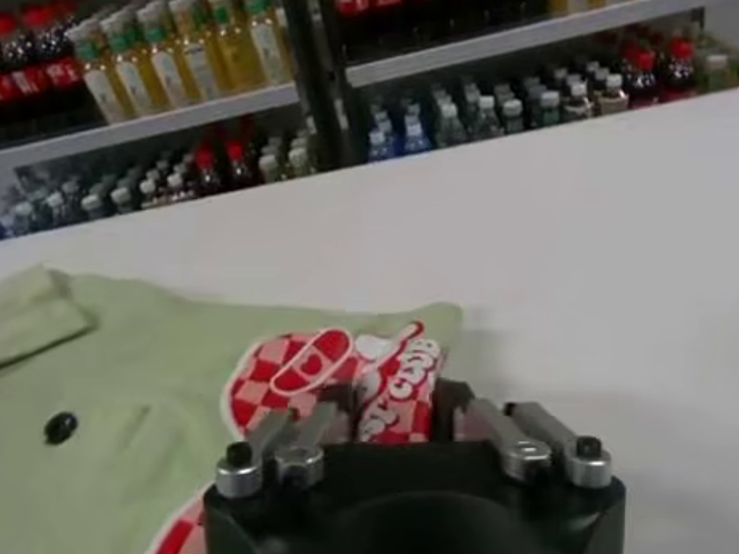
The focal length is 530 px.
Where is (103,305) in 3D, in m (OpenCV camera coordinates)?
(-0.169, 0.018, 0.342)

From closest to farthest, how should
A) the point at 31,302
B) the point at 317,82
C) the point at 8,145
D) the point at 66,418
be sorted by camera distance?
the point at 66,418, the point at 31,302, the point at 317,82, the point at 8,145

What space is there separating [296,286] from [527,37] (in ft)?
3.035

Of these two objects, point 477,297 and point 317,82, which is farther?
point 317,82

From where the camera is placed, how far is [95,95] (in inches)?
44.16

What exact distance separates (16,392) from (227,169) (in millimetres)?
995

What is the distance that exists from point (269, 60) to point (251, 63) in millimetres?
43

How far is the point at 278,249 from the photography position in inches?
14.55

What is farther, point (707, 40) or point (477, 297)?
point (707, 40)

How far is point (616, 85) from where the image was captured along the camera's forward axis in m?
1.099

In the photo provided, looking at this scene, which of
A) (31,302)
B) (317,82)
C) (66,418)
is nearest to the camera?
(66,418)

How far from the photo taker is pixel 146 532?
8.19 inches

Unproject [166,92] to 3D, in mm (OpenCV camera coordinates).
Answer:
(-424, -386, 1123)

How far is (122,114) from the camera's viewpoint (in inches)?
45.09

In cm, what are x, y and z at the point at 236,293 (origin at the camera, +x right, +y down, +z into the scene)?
(-8.3, 1.0, 33.6)

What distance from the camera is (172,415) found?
254 mm

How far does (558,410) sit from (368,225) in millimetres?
197

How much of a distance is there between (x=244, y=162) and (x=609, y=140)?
3.076 feet

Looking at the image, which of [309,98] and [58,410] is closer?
[58,410]

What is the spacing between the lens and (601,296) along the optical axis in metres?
0.260

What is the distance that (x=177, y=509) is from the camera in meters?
0.207

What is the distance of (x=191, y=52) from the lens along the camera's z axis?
108.1 cm
